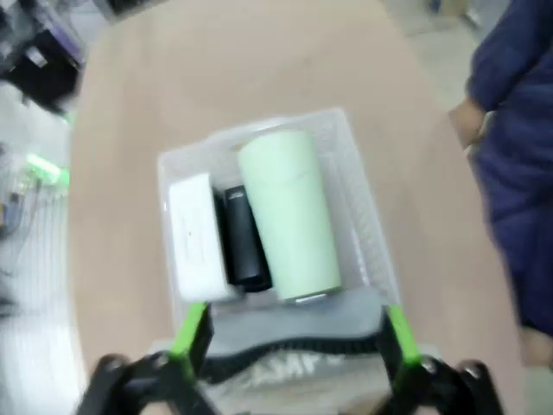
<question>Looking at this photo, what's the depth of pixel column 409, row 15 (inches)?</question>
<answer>Roughly 58.7 inches</answer>
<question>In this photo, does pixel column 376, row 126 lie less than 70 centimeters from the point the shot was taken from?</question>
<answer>Yes</answer>
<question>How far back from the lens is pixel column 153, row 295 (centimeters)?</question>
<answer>Roughly 37.4 centimeters</answer>
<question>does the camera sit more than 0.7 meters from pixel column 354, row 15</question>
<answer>No</answer>
